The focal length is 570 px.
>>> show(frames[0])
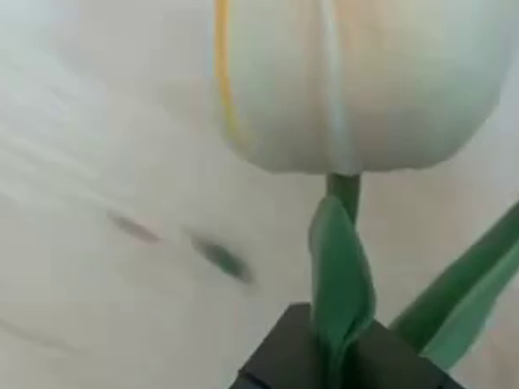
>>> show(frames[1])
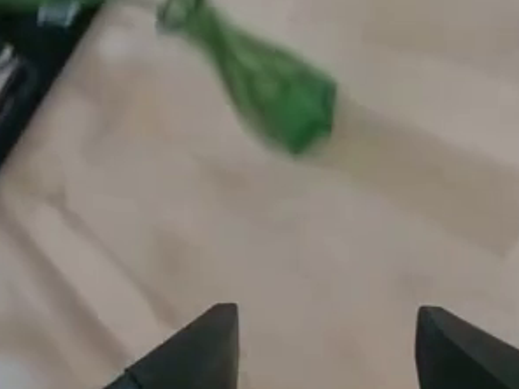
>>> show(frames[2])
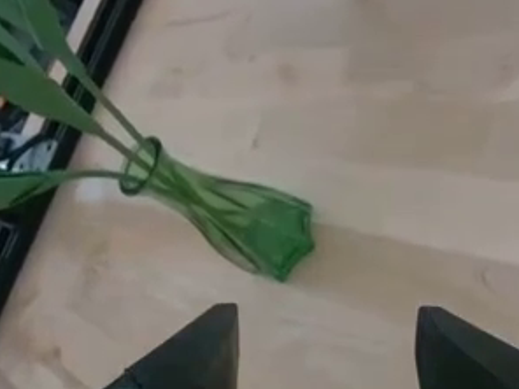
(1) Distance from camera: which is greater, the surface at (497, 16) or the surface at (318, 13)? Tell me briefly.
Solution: The surface at (318, 13), it's more distant.
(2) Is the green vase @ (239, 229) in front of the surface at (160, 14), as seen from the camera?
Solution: yep
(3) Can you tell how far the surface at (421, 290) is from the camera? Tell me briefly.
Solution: About 31.6 cm.
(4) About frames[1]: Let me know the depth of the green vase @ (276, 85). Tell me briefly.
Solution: Its depth is about 36.5 cm.
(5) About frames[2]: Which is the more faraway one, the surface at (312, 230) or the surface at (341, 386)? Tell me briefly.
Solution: The surface at (312, 230) sits farther back.
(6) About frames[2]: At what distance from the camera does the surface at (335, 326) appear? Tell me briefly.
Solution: Close to 34.5 cm.
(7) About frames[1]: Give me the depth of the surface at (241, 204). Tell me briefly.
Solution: Estimated at 41.5 cm.
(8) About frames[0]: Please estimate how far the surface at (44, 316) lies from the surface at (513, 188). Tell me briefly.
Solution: Just about 14.7 cm.
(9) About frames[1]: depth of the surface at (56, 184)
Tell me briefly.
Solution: The surface at (56, 184) sits about 58.5 cm away.
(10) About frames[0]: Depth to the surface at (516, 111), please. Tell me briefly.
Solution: Its depth is about 15.9 cm.
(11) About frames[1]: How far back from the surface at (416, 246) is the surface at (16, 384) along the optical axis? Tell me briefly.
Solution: About 17.3 cm further away.
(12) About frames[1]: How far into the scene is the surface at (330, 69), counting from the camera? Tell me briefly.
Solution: Around 41.6 cm.
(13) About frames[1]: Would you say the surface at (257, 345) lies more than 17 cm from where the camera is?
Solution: yep
